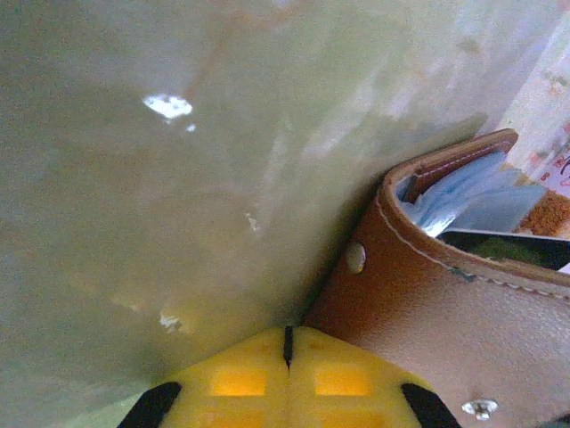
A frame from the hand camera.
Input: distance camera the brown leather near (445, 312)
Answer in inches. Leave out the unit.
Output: 2.5
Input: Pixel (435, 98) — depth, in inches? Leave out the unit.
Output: 2.4
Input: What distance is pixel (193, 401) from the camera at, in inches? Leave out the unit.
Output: 2.3
